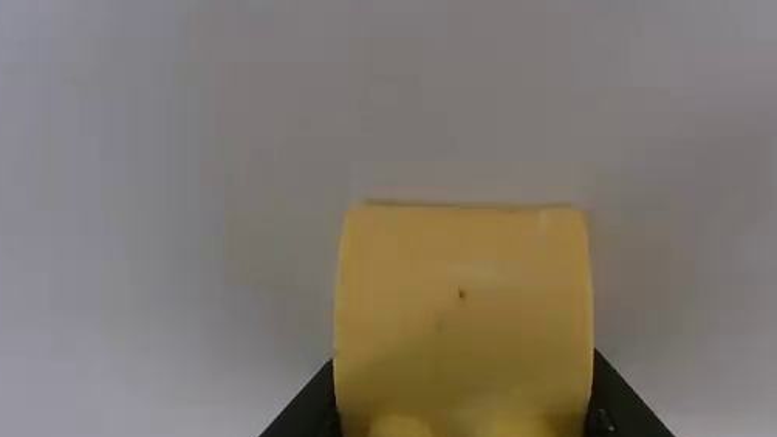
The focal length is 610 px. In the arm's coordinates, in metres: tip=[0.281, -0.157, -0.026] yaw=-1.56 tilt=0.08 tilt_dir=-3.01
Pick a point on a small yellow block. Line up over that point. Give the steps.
Small yellow block: at (463, 309)
Spot straight below the gripper: (463, 386)
Offset right in the picture ≈ -0.001 m
Offset up in the picture ≈ 0.025 m
Picture right, in the arm's axes = (cos(yaw), sin(yaw)) = (cos(-1.56), sin(-1.56)) = (0.011, -1.000)
Picture up, in the arm's axes = (-sin(yaw), cos(yaw)) = (1.000, 0.011)
Move = offset right · picture right + offset up · picture up = -0.001 · (0.011, -1.000) + 0.025 · (1.000, 0.011) = (0.025, 0.001) m
Target = tip + move = (0.281, -0.157) + (0.025, 0.001) = (0.306, -0.156) m
Distance to move = √(0.025² + 0.001²) = 0.025 m
Lined up before the move (within 0.02 m)? 0.025 ≥ 0.02, so no
